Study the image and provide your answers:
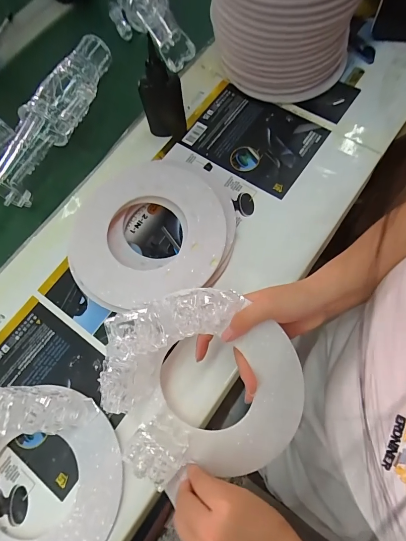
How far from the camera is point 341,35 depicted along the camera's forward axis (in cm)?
42.6

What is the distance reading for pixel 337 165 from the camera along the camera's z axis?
44.7 centimetres

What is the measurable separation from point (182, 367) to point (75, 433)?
137 mm

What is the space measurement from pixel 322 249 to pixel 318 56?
263 millimetres

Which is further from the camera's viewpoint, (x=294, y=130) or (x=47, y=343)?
(x=294, y=130)

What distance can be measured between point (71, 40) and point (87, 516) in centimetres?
74.0

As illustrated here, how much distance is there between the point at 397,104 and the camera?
493 millimetres

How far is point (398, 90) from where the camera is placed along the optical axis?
494 mm

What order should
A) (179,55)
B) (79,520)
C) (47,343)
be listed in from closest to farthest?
(79,520)
(47,343)
(179,55)

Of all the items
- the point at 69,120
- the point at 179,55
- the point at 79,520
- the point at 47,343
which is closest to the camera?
the point at 79,520

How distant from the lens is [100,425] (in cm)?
34.5

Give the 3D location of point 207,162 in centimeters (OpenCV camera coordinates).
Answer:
(0.6, -15.8, 46.0)

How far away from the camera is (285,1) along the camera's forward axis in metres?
0.348

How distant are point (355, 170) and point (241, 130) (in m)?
0.176

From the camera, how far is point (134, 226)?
439mm

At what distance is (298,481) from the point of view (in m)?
0.396

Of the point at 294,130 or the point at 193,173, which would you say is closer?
the point at 193,173

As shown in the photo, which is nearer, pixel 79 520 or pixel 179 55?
pixel 79 520

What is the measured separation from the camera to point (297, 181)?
44.2 cm

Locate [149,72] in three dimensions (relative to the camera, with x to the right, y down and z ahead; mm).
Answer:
(-65, -244, 385)

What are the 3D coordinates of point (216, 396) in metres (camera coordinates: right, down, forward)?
(0.015, 0.144, 0.358)

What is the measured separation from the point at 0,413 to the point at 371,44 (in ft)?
2.286

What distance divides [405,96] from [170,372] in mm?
547
